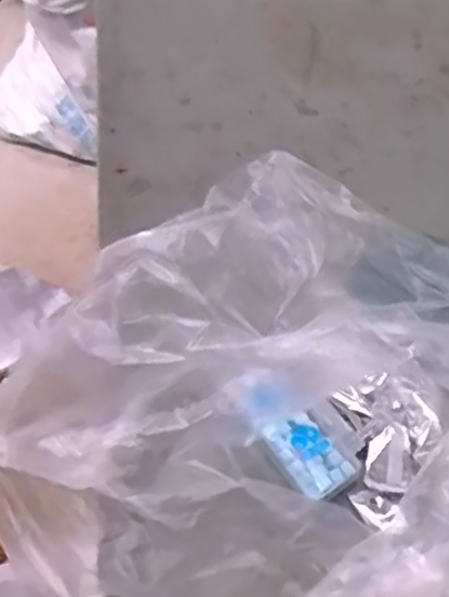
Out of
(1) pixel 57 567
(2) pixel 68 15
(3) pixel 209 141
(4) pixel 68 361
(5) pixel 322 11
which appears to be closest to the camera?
(4) pixel 68 361

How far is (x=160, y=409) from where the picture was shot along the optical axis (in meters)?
0.30

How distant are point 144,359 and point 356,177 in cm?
23.2

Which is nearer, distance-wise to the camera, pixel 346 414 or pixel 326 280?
pixel 326 280

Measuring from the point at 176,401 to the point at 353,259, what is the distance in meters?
0.09

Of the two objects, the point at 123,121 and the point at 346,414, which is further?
the point at 123,121

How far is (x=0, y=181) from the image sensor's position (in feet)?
4.79

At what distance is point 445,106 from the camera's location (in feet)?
1.62

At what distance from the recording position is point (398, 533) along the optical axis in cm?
29.2

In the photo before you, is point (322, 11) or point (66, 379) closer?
point (66, 379)

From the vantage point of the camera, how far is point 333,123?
0.48m

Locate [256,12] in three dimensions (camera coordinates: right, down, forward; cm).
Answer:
(2.4, -20.6, 53.0)

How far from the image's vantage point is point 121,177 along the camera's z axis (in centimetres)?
46.7

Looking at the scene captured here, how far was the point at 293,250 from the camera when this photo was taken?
30.8 centimetres

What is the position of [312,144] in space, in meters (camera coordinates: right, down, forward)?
(0.056, -0.098, 0.467)

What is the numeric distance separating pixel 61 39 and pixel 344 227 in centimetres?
103.6

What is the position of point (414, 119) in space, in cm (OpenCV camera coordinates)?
(12.9, -12.2, 49.1)

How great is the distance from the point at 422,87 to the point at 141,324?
0.32 metres

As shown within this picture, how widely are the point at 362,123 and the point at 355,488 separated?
254 millimetres

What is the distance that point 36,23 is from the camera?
126.9 cm

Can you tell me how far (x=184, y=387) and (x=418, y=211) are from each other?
8.76 inches

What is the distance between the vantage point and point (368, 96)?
0.50 metres

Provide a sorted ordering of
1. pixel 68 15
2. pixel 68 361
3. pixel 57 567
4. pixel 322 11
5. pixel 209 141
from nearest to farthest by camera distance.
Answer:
pixel 68 361 < pixel 57 567 < pixel 209 141 < pixel 322 11 < pixel 68 15
